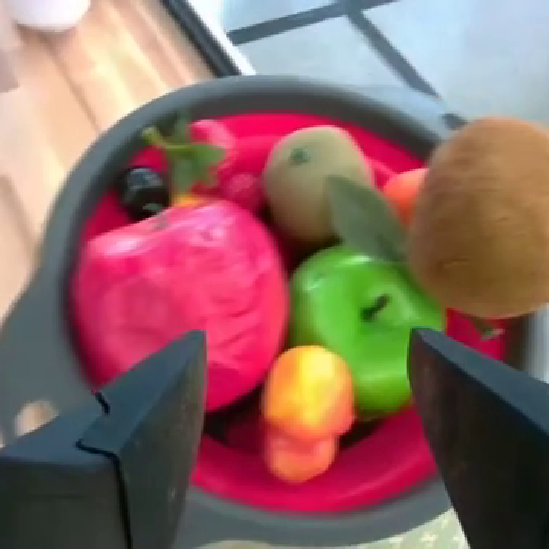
How far ahead of the fingertips, along the gripper's axis, is the red apple at pixel (180, 298) (centimetres)?
4.6 cm

As the gripper's camera sees it, which way, up or down, to aim at the brown kiwi?
up

The green apple at pixel (363, 313) within 5 cm of the fingers' ends?
no

Which is closer to the end-of-arm tool, the small orange fruit or the grey-rimmed red bowl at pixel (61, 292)?
the small orange fruit

